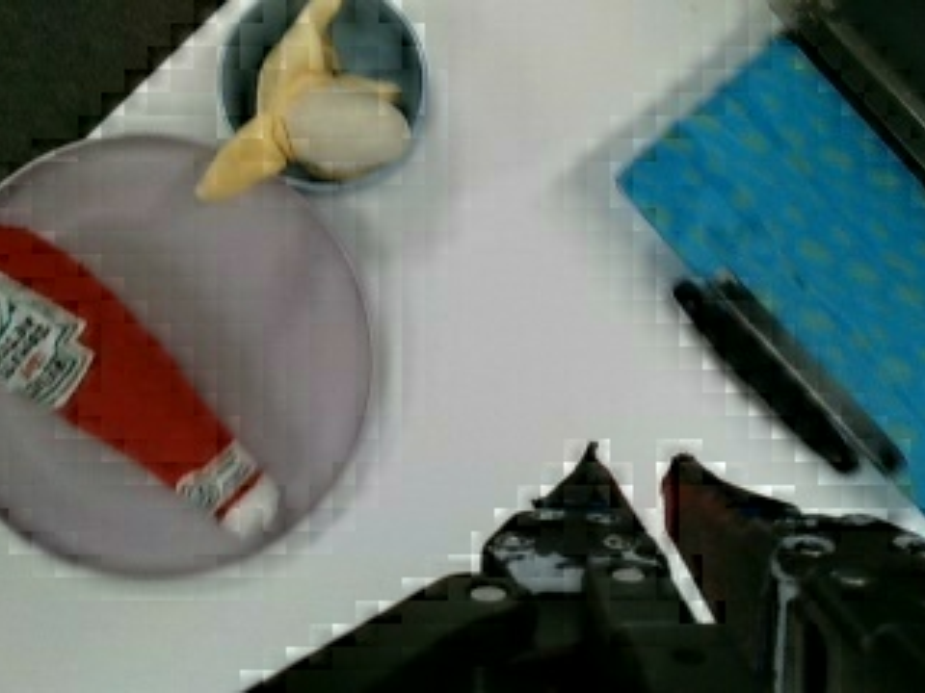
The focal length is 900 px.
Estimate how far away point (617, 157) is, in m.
0.516
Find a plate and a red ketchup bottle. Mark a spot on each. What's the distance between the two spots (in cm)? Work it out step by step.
Plate: pixel (226, 272), depth ≈ 50.7 cm
Red ketchup bottle: pixel (36, 321), depth ≈ 47.1 cm
Gap in the image plane ≈ 9.4 cm
Depth gap = 50.7 - 47.1 = 3.6 cm
Straight-line distance = sqrt(gap in the image plane^2 + depth gap^2) = sqrt(9.4^2 + 3.6^2) = 10.1 cm
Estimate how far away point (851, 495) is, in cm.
52.0
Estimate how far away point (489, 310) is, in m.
0.517
